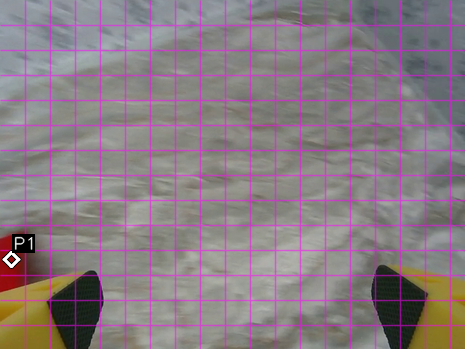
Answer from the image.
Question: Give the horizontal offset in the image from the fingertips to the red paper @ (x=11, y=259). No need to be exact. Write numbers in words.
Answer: left two hundred fifteen millimetres

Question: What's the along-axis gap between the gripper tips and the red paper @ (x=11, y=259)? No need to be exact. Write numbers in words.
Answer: one hundred forty-three millimetres

